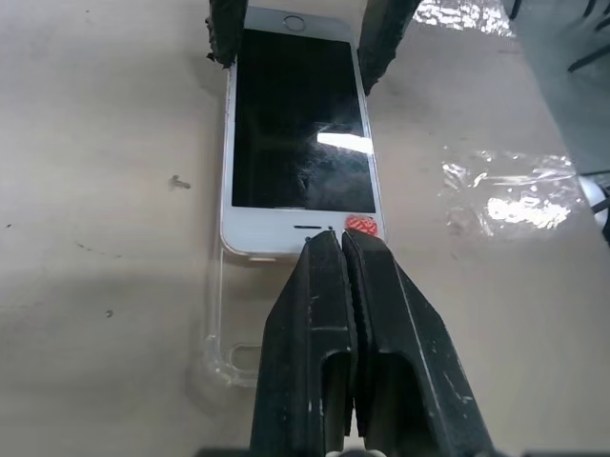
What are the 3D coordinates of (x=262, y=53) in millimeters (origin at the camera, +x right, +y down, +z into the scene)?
(-17, -71, 151)

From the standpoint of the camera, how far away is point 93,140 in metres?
0.14

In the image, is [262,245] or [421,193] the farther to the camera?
[421,193]

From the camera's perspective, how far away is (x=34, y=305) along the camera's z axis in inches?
4.37

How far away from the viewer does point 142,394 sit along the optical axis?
10.4 cm

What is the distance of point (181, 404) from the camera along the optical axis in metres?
0.10

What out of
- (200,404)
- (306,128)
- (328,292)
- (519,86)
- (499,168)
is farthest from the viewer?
(519,86)

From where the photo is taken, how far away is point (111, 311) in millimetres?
113

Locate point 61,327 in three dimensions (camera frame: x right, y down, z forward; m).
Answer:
(-0.072, 0.029, 0.109)

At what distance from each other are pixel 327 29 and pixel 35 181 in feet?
0.43

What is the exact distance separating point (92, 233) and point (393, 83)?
14.9cm

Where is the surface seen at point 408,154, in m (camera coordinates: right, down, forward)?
(0.045, -0.033, 0.163)

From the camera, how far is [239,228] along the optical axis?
12.4 cm

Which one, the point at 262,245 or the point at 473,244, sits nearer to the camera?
the point at 262,245

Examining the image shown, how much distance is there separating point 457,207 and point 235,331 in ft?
0.33

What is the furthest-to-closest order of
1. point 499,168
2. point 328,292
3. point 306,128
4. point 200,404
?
1. point 499,168
2. point 306,128
3. point 200,404
4. point 328,292

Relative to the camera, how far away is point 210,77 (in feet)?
0.54

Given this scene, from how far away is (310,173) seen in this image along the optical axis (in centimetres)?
13.3

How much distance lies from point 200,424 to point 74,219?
0.259ft

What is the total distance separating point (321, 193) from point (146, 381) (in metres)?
0.08

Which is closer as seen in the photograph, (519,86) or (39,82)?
(39,82)

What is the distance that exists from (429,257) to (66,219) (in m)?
0.13

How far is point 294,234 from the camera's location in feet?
0.41
